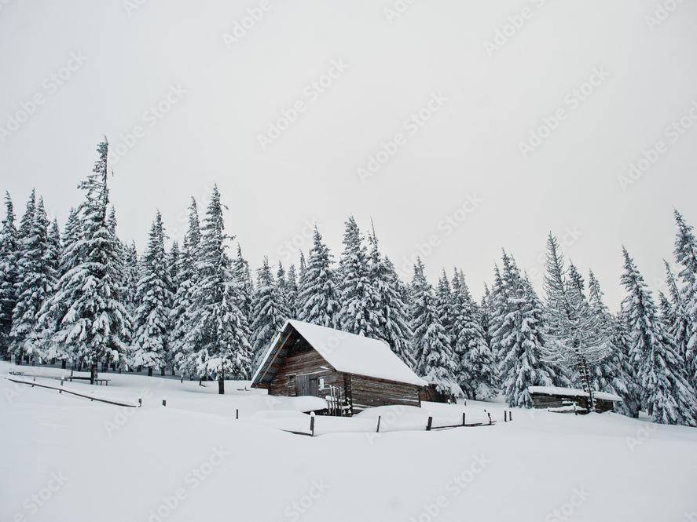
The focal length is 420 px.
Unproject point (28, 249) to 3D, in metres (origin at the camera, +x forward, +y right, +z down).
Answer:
(39.82, -30.46, -1.12)

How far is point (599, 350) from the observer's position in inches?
1502

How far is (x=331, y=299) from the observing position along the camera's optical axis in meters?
42.3

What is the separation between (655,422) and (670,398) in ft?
7.94

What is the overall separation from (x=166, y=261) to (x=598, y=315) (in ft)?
147

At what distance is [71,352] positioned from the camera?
1203 inches

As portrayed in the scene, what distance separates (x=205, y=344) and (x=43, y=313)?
12.5m

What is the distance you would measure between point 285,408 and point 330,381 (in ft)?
10.9

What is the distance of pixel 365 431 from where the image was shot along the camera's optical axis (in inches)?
711

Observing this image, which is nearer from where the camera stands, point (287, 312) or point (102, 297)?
point (102, 297)

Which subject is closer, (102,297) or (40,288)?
(102,297)

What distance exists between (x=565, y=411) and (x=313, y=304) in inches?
953

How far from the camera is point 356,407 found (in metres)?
26.5

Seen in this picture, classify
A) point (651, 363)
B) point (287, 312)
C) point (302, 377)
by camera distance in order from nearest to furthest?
point (302, 377) < point (651, 363) < point (287, 312)

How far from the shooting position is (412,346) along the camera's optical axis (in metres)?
40.9

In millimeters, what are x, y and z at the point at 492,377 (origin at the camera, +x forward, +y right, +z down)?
(44482, 15290, 12360)

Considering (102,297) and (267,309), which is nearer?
(102,297)

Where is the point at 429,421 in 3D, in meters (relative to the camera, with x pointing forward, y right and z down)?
(19.46, 3.77, 7.49)

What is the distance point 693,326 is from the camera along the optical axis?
108 ft

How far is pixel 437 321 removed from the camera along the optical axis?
140 ft

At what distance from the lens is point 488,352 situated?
4373 centimetres

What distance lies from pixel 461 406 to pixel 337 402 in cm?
1594

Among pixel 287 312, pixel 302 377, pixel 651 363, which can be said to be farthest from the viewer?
pixel 287 312
